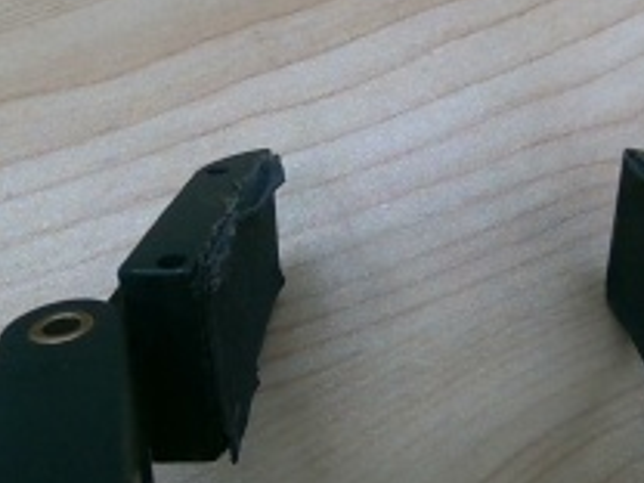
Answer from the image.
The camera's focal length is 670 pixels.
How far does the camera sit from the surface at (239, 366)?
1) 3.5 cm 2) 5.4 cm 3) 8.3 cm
3) 8.3 cm
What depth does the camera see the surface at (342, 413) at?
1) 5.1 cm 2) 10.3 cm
2) 10.3 cm
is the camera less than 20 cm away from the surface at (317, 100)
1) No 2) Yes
2) Yes
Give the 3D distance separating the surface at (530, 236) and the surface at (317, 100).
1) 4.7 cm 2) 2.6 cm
1) 4.7 cm
